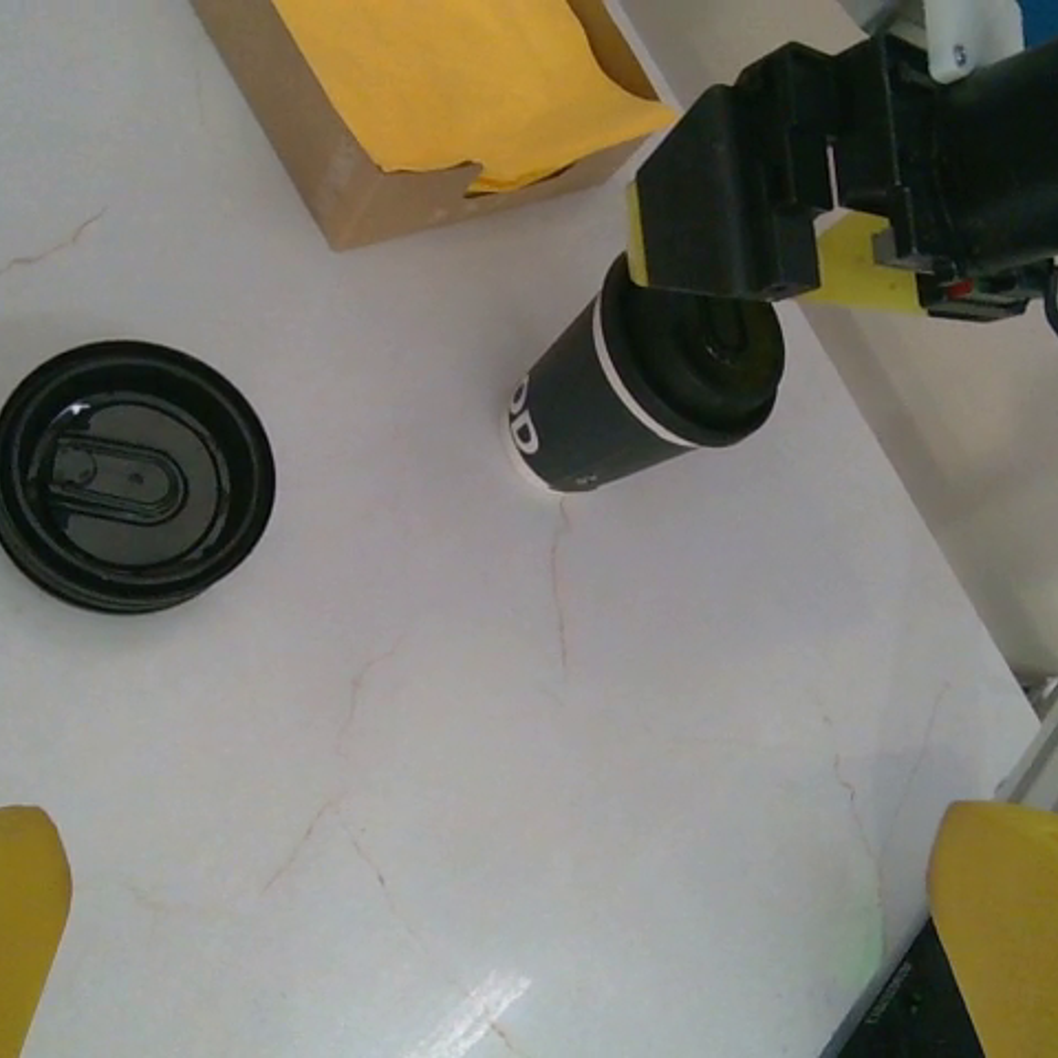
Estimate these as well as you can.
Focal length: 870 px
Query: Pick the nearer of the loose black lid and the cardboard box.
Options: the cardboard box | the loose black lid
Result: the loose black lid
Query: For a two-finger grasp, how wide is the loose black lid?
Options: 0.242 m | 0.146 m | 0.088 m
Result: 0.088 m
